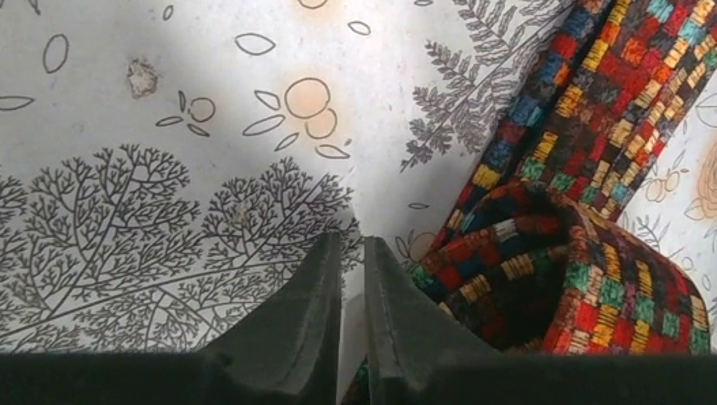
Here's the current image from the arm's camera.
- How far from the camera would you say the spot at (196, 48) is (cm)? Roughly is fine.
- ~12 cm
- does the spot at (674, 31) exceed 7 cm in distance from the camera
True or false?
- true
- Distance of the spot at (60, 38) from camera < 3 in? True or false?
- false
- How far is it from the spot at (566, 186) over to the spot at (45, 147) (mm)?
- ~139 mm
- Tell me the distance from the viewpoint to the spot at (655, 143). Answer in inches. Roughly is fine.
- ~8 in
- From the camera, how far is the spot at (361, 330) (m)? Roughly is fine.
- ~0.17 m
